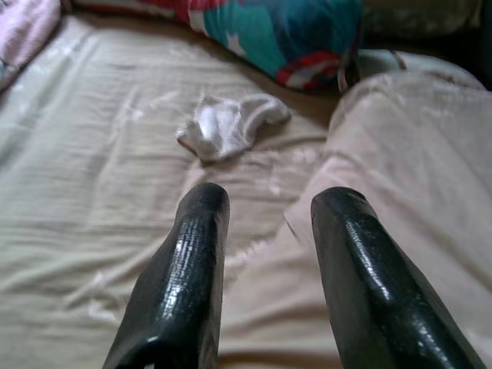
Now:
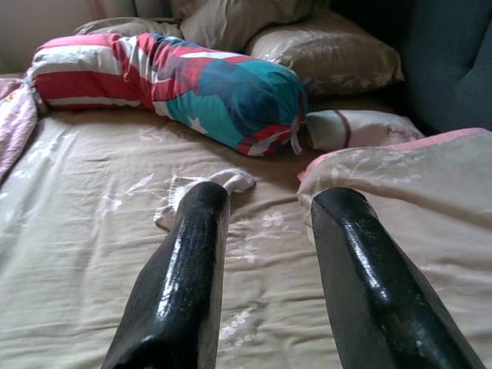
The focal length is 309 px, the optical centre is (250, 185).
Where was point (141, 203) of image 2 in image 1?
[164, 117]
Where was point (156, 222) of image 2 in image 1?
[178, 139]
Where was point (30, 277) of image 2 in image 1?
[41, 172]
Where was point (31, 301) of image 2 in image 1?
[40, 195]
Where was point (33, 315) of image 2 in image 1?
[41, 209]
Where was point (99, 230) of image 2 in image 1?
[117, 137]
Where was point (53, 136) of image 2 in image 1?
[76, 36]
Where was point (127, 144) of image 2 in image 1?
[155, 55]
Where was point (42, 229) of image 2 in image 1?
[57, 127]
